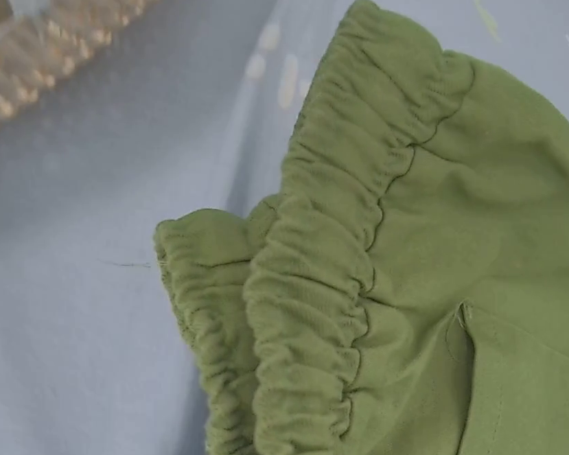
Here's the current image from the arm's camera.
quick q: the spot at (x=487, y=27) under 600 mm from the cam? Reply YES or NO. YES.
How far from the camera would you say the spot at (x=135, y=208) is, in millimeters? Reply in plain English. From where the picture was taken, the spot at (x=135, y=208) is about 117 mm away.
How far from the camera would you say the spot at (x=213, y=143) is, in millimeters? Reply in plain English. The z-distance from the camera to the spot at (x=213, y=143) is 135 mm.
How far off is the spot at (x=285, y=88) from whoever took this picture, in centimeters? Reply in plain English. In this image, the depth of the spot at (x=285, y=88) is roughly 15.4 cm.
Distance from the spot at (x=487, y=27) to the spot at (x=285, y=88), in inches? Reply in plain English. The segment joining the spot at (x=285, y=88) and the spot at (x=487, y=27) has a length of 8.6 in.
